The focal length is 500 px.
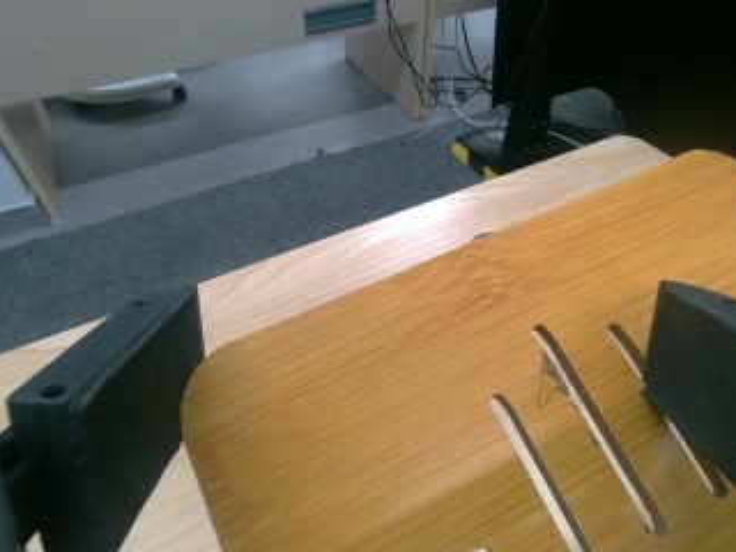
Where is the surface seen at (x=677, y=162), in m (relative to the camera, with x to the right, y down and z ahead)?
(0.067, -0.025, 0.106)

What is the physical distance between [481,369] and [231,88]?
77.55 inches

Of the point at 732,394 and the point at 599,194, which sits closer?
the point at 732,394

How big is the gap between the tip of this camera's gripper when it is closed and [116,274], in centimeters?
127.7

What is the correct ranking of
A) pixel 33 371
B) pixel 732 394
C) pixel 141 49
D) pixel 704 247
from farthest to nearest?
pixel 141 49 → pixel 33 371 → pixel 704 247 → pixel 732 394

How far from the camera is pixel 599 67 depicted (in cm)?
141.6

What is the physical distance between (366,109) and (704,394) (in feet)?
5.83

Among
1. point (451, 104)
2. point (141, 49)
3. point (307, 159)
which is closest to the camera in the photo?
point (141, 49)

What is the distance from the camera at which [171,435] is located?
81 millimetres

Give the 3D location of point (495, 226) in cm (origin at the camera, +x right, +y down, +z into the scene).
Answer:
(11.4, -4.4, 44.2)

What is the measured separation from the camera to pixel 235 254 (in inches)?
49.87

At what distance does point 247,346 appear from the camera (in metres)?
0.09

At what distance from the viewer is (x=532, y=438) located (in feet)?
0.28

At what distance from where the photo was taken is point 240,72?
193.0 centimetres

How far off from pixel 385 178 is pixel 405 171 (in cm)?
7.2

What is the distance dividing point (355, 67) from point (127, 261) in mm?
1188

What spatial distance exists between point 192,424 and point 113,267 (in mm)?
1307

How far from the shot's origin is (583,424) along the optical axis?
0.09 metres

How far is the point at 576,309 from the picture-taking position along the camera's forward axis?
0.303 feet

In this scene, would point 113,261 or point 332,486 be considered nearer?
point 332,486

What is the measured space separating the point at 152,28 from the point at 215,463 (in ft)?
4.45

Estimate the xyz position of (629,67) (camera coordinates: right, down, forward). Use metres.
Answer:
(0.704, -0.561, 1.325)

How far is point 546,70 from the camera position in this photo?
133.7cm

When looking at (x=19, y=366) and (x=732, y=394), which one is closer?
(x=732, y=394)

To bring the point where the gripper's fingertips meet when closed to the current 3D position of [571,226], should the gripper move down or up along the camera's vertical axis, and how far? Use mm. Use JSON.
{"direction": "up", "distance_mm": 17}

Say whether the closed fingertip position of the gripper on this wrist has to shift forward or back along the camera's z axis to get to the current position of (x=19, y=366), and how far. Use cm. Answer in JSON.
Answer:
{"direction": "forward", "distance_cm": 23.5}

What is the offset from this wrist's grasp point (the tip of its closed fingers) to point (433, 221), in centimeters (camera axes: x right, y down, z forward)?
(4.8, -5.6, 33.3)
